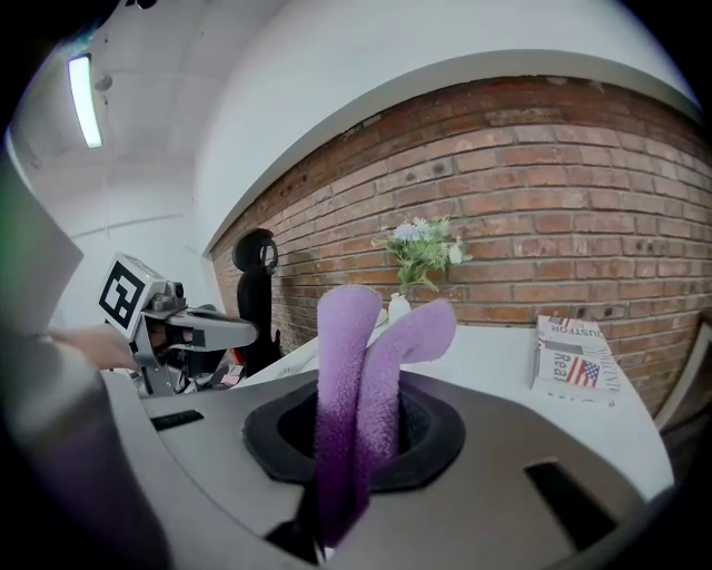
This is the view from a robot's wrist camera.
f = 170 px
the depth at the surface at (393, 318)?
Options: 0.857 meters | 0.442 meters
0.442 meters
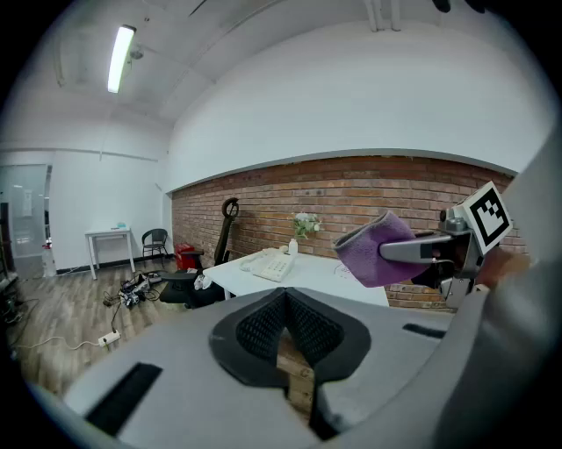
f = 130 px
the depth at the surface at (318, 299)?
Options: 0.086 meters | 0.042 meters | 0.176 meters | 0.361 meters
0.086 meters
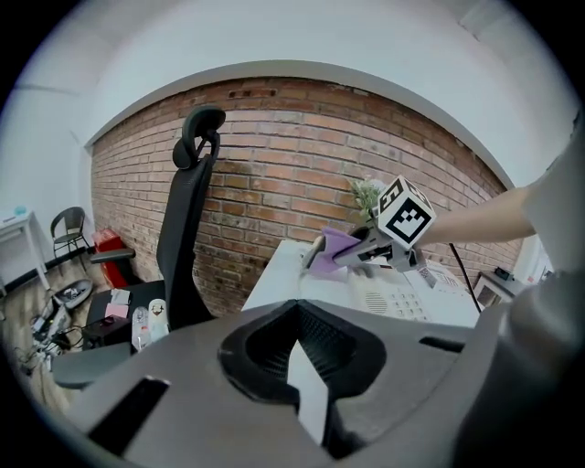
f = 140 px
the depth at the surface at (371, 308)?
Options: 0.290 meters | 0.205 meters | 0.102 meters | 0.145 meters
0.205 meters
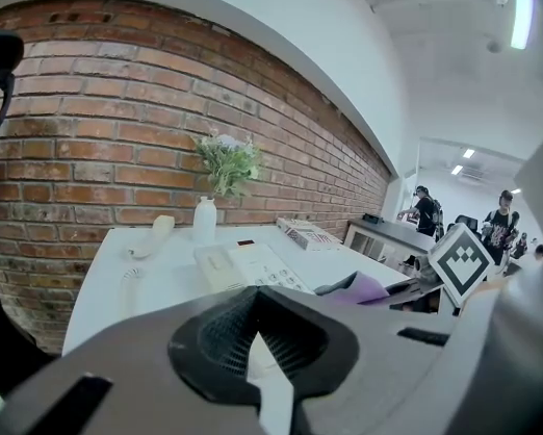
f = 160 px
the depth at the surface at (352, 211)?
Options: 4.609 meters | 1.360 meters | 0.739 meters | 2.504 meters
1.360 meters
